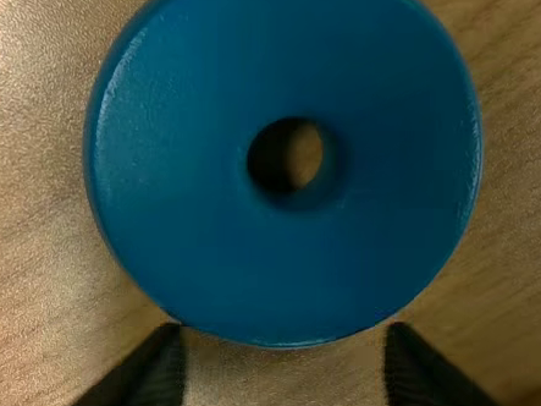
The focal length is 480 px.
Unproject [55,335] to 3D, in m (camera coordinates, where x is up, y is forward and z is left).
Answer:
(-0.027, 0.097, 0.043)

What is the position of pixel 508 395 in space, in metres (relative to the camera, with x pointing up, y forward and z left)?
(-0.045, 0.112, -0.056)

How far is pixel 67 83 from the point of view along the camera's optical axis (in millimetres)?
85

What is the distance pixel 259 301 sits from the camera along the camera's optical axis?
0.256 feet

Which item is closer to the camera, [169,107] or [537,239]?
[169,107]

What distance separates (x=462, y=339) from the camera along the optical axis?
10.7 centimetres

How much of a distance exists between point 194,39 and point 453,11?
52 millimetres

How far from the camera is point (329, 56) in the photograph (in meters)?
0.071

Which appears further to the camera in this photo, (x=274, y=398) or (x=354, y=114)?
(x=274, y=398)

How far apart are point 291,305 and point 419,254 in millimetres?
23

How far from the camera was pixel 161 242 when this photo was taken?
0.244 ft

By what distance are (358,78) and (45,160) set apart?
0.058 m

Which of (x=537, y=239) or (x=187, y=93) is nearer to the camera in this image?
(x=187, y=93)

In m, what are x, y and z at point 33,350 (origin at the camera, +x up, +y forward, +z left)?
(-0.030, 0.098, 0.048)

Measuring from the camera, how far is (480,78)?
92mm

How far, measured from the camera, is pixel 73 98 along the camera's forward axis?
0.282ft

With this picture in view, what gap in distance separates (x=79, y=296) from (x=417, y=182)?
2.67 inches

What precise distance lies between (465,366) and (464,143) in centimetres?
5.9

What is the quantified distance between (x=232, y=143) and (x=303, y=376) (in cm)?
5.8

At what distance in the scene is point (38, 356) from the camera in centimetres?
9.8

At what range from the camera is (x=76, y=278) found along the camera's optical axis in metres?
0.095
